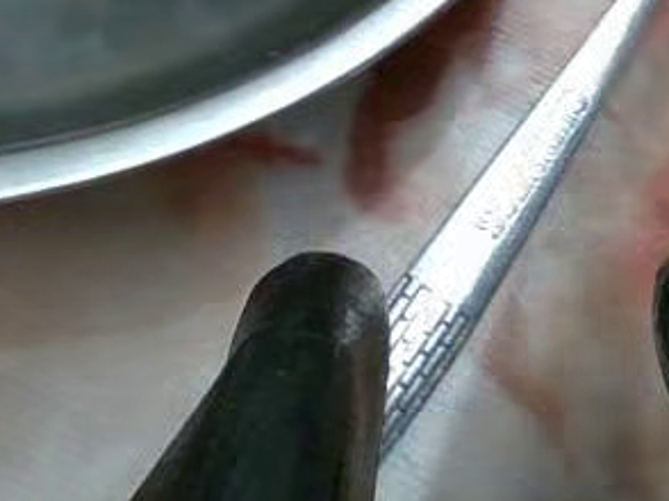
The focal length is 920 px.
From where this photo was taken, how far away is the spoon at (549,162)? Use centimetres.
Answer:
roughly 13.1 cm
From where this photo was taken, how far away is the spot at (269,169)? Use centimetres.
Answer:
roughly 12.8 cm
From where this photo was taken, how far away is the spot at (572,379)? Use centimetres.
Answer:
roughly 12.2 cm
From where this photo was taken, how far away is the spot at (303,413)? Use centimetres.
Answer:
roughly 6.9 cm
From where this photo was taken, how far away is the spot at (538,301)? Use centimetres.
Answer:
roughly 12.6 cm
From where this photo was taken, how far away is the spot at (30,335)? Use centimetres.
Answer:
roughly 12.0 cm
